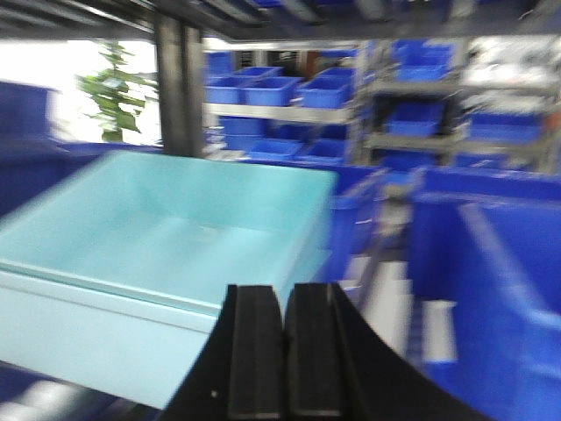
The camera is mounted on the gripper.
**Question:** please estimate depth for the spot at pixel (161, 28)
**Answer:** approximately 33.8 in

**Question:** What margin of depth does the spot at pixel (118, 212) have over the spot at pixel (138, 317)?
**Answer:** approximately 8.4 in

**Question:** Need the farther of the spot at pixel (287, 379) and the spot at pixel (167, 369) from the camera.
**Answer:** the spot at pixel (167, 369)

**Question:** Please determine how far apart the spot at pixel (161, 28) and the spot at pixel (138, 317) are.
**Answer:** approximately 26.3 in

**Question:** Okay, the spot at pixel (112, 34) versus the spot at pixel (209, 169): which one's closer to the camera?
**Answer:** the spot at pixel (209, 169)

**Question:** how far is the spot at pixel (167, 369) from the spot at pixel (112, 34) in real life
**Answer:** approximately 31.6 in

